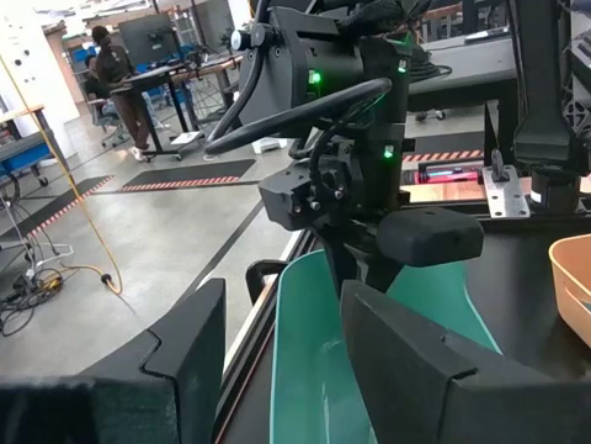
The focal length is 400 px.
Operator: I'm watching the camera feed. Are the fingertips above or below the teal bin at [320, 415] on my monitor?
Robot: In the frame, the fingertips are above the teal bin at [320, 415].
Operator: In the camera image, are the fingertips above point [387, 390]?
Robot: Yes.
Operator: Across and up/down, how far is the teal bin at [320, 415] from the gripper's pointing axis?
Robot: It's 6.1 centimeters to the right and 25.6 centimeters down in the gripper's frame.
